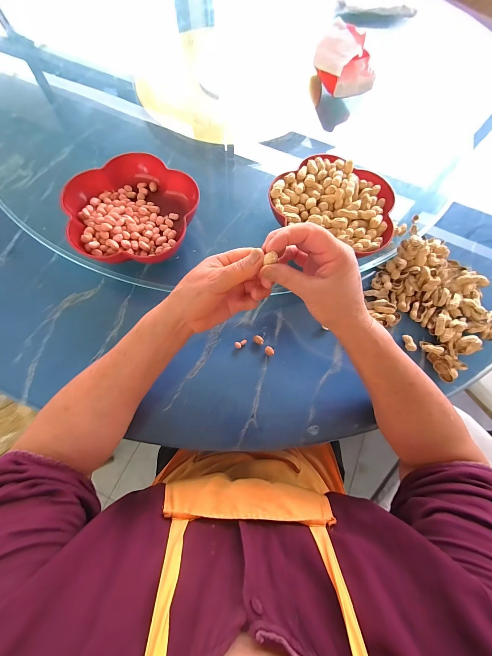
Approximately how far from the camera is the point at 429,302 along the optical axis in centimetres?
38.2

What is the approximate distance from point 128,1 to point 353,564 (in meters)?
2.637

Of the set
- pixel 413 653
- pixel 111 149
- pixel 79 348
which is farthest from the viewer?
pixel 111 149

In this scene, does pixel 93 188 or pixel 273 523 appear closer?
pixel 273 523

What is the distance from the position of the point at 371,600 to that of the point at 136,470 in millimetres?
1048

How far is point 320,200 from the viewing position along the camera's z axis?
0.377m

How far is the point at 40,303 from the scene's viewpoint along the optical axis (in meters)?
0.373

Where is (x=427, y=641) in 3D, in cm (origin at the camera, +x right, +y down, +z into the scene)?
(11.6, 20.1, 16.5)

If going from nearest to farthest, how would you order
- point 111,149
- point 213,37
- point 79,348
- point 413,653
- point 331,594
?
point 413,653 < point 331,594 < point 79,348 < point 111,149 < point 213,37

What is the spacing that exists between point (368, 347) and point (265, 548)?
0.217 m

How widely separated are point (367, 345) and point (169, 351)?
21.2 centimetres

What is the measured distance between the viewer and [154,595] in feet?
0.618

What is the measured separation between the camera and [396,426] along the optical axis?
291mm

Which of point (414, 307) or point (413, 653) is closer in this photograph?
point (413, 653)

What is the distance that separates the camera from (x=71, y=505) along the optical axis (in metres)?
0.236

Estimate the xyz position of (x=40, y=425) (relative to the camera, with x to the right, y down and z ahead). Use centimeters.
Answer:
(-20.8, 9.8, 26.0)

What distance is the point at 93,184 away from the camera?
363 mm

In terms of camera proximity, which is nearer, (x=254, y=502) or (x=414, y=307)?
(x=254, y=502)

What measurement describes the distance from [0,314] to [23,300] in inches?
1.29

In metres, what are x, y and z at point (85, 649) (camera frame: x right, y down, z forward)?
(-0.095, 0.190, 0.152)

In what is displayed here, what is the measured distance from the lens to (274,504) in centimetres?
28.1

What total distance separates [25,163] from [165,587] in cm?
64.4

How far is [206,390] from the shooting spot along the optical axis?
1.140 feet
